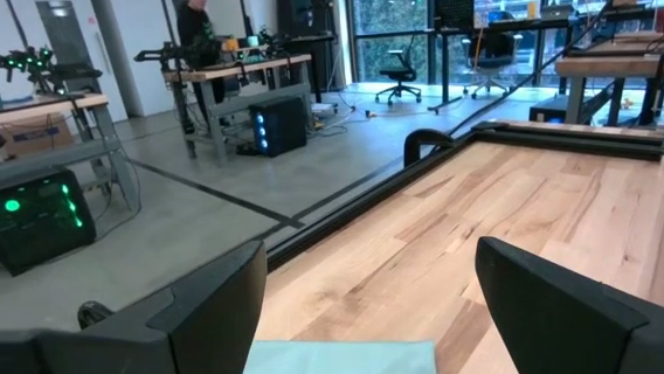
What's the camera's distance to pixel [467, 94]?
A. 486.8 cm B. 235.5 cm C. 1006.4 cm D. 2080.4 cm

A

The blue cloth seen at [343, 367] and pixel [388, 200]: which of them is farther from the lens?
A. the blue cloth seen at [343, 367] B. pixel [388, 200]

B

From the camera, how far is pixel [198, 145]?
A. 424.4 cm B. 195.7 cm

A

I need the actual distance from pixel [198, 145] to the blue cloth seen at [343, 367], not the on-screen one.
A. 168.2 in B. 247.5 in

A

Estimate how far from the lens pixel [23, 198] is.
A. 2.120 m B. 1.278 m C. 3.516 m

A

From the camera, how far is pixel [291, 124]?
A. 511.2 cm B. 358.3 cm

B

